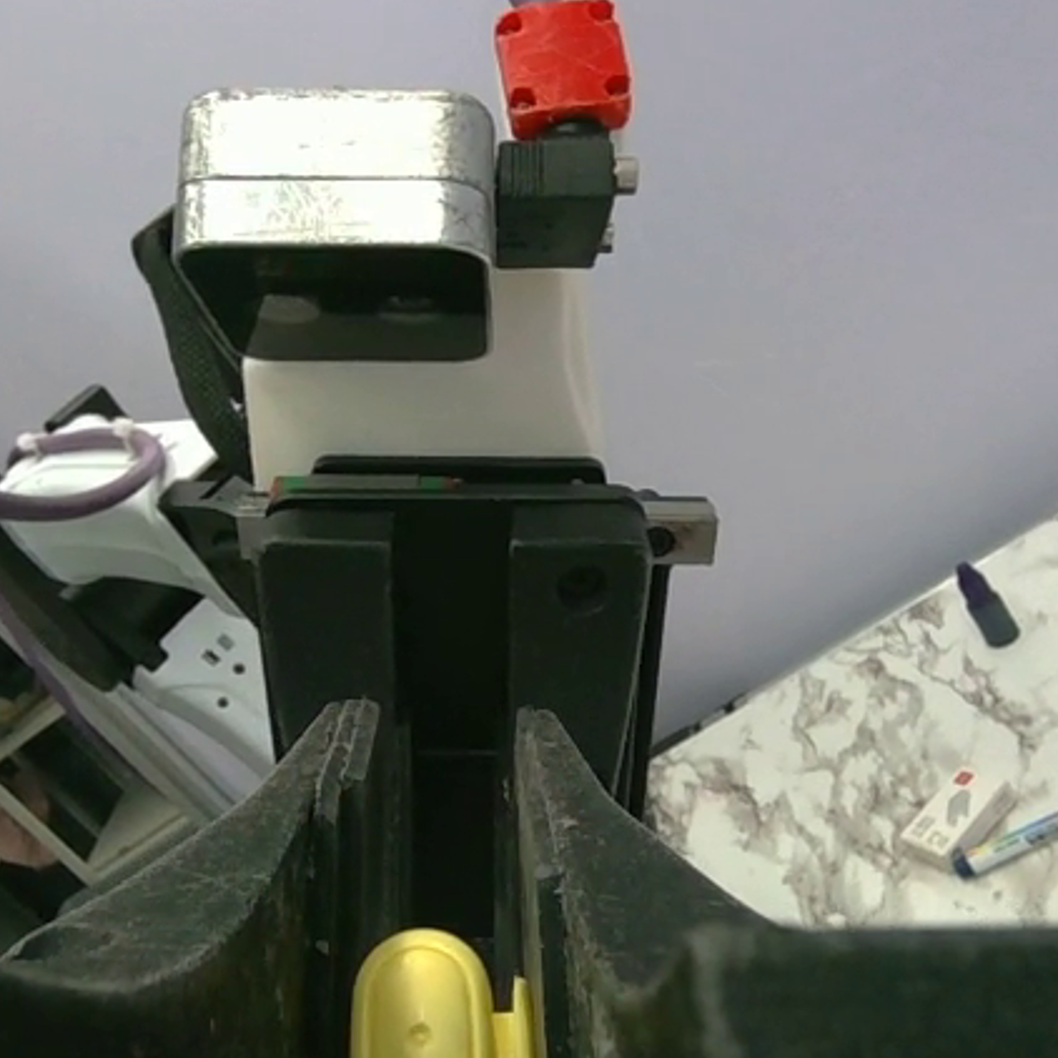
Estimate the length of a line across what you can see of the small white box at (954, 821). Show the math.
True span ~ 5.7 cm
Edge pixels: (920, 856), (996, 780)
Span in the image = sqrt((996 - 920)**2 + (856 - 780)**2) = 107 px
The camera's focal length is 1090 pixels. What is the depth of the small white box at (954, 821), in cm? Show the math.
Depth = focal length * true span / span in the image = 1090 * 5.7 / 107 = 58.1 cm
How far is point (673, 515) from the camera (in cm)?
18.0
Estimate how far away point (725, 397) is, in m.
0.746
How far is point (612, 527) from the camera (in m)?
0.164
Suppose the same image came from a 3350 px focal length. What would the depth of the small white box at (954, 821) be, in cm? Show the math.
Depth = focal length * true span / span in the image = 3350 * 5.7 / 107 = 178.5 cm
